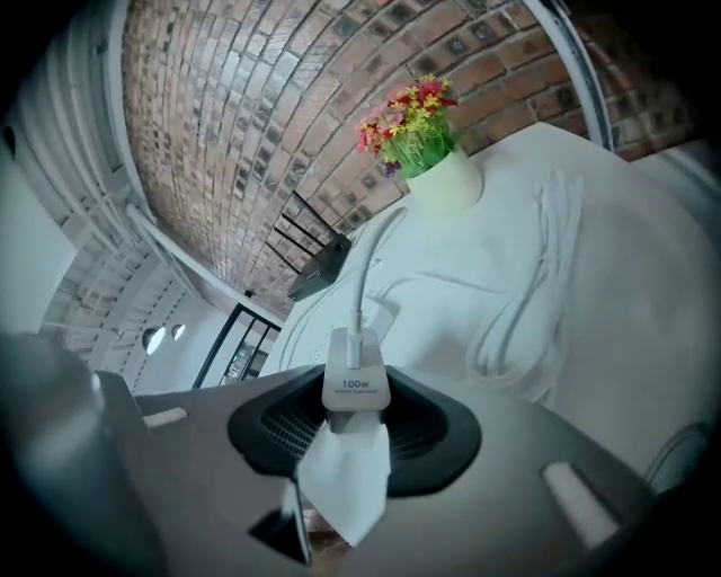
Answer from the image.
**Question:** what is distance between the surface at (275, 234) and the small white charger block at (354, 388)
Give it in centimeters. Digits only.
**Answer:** 79.3

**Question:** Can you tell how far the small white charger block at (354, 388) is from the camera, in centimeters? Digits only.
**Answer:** 7.2

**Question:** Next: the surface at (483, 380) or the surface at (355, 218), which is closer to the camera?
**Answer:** surface at (483, 380)

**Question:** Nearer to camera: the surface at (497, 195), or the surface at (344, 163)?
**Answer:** surface at (497, 195)

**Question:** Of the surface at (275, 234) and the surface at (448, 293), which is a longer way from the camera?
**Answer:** surface at (275, 234)

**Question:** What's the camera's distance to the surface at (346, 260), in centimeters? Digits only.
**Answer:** 44.0

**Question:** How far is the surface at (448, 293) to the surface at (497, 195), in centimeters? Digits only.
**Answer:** 15.5

